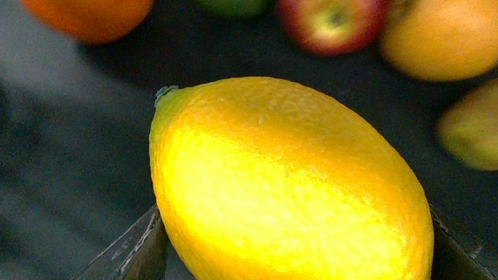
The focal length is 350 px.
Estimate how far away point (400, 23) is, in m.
0.237
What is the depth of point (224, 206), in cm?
6.8
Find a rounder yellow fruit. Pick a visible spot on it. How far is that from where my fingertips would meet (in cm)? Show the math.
Where the fingertips would meet: at (290, 216), depth ≈ 10.0 cm
Rounder yellow fruit: at (296, 215), depth ≈ 6.6 cm
Forward = object depth - fingertip depth = 6.6 - 10.0 = -3.4 cm
Right of the fingertips ≈ -0.2 cm
Down from the fingertips ≈ -0.8 cm
Distance = √(forward² + right² + down²) = √((-3.4)² + (-0.2)² + (-0.8)²) = 3.5 cm
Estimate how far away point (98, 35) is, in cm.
25.6
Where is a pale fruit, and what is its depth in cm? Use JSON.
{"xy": [453, 25], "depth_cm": 22.2}
